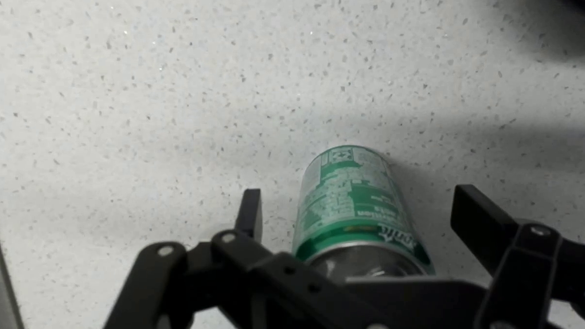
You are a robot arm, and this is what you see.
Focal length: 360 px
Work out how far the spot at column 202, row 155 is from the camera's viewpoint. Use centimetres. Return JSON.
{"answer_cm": 22.7}
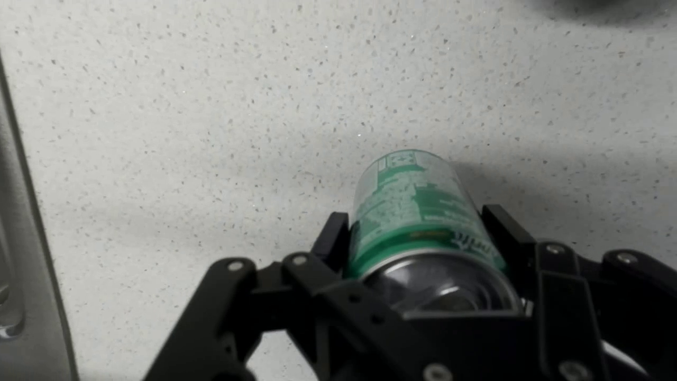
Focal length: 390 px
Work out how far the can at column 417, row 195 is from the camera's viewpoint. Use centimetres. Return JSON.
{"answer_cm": 14.6}
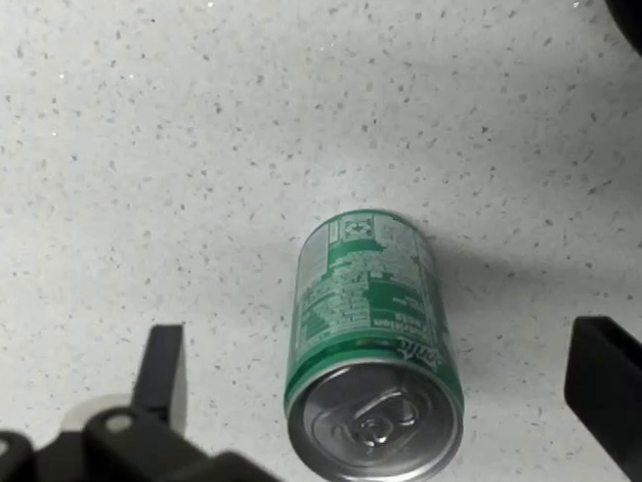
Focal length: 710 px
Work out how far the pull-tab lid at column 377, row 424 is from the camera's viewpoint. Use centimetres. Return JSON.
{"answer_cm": 22.6}
